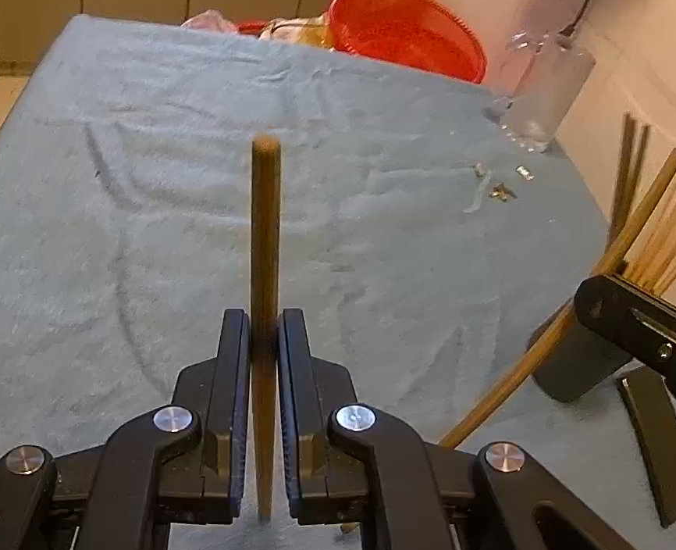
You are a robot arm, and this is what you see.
what's the real distance the wooden chopstick at pixel <265, 242> to the spot at <100, 316>
No need to be exact.
From the wooden chopstick at pixel <265, 242> to the spot at <100, 316> it is 24 cm.
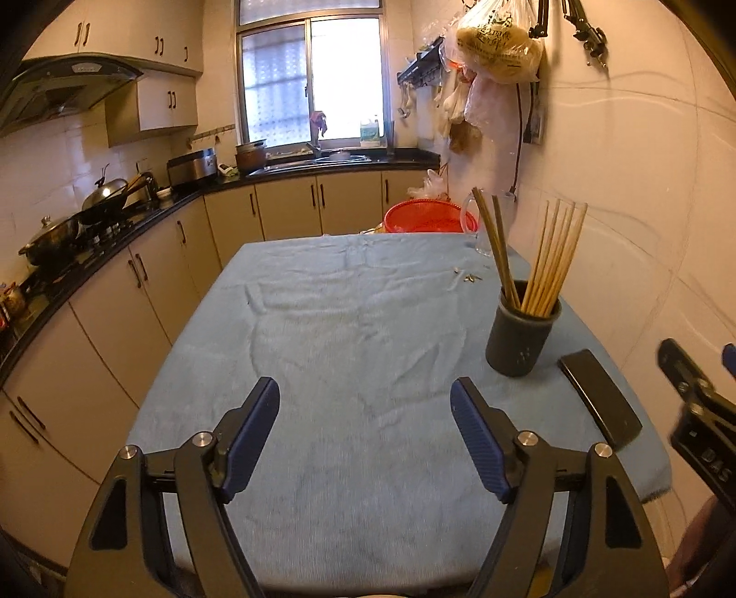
what's the real distance the blue cloth at pixel <345, 330> to the spot at <336, 439>
No need to be exact.
From the blue cloth at pixel <345, 330> to the spot at <336, 439> it is 17 cm.
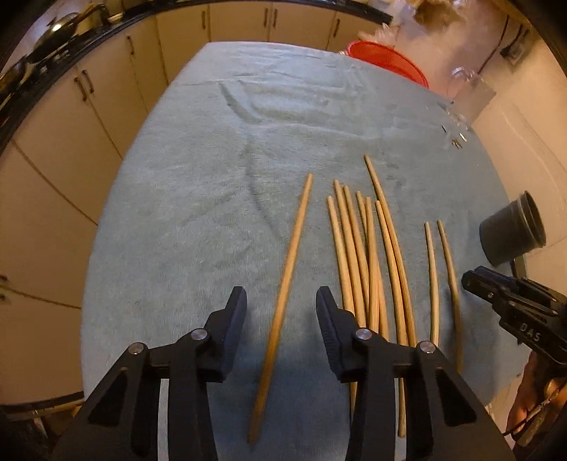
what's the real distance the towel-covered table at pixel <212, 177> to the spot at <301, 197>
No need to be exact.
From the towel-covered table at pixel <212, 177> to the spot at <301, 197> it is 8 cm.
